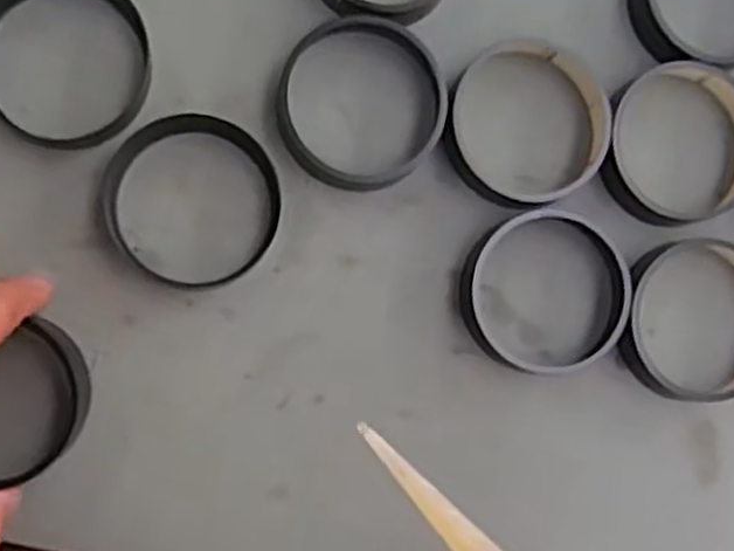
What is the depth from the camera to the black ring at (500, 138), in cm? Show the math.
Opposite edges: (528, 40), (528, 208)
Actual span parallel to the image plane: about 7.2 cm
Apparent span = 208 - 40 = 168 px
Focal length: about 860 px
Depth = focal length * actual span / apparent span = 860 * 7.2 / 168 = 36.9 cm
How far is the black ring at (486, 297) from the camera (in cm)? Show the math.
Opposite edges: (456, 291), (630, 291)
Actual span parallel to the image plane: about 7.4 cm
Apparent span = 630 - 456 = 174 px
Depth = focal length * actual span / apparent span = 860 * 7.4 / 174 = 36.6 cm
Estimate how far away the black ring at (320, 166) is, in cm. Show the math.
Opposite edges: (360, 16), (360, 191)
Actual span parallel to the image plane: about 7.3 cm
Apparent span = 191 - 16 = 175 px
Depth = focal length * actual span / apparent span = 860 * 7.3 / 175 = 35.9 cm
